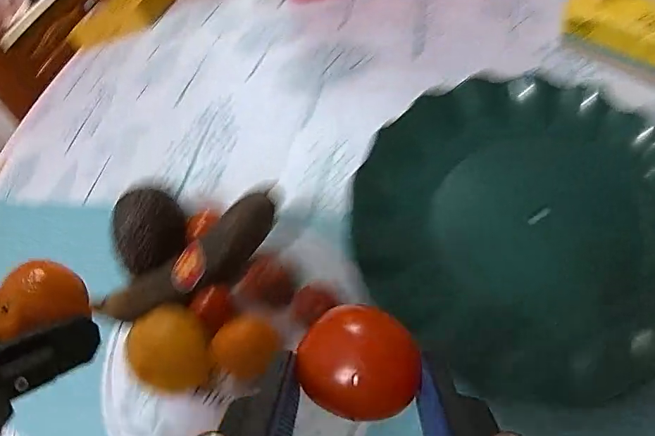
If the goal is to get the yellow box located at (129, 11) nearer the photo's vertical midline, should I tap its left or right side? left
To blur out the yellow box located at (129, 11) for privacy, which half of the image should I blur, right or left? left
